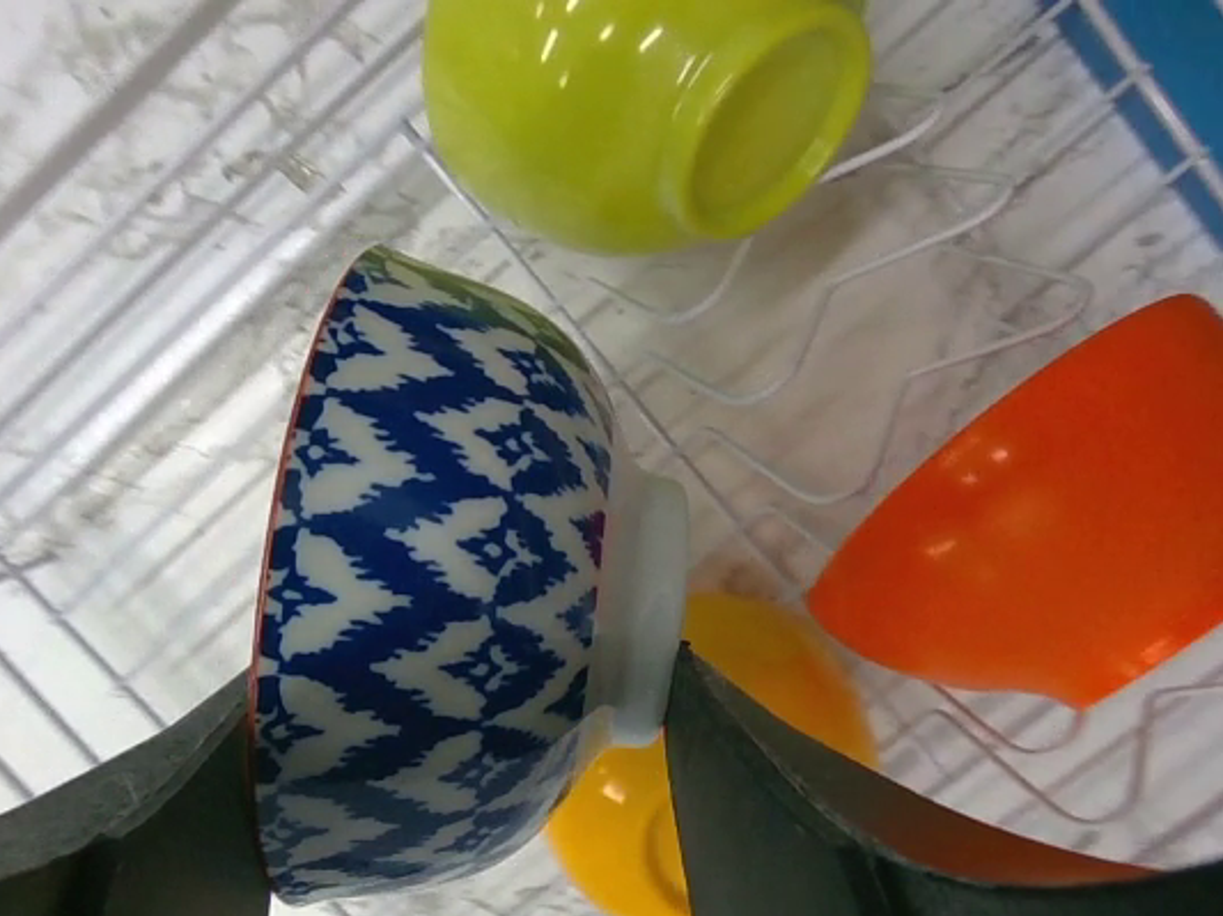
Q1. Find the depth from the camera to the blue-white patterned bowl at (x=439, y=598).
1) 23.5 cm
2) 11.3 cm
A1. 2

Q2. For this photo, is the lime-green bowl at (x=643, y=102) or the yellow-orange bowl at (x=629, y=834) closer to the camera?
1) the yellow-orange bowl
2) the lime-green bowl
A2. 2

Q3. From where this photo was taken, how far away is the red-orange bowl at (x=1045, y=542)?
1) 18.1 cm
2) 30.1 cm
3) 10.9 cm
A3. 1

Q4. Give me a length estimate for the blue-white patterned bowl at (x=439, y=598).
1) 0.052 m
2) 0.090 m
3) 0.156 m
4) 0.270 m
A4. 2

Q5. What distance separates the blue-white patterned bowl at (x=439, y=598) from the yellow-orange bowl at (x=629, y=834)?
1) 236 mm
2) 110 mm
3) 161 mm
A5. 3

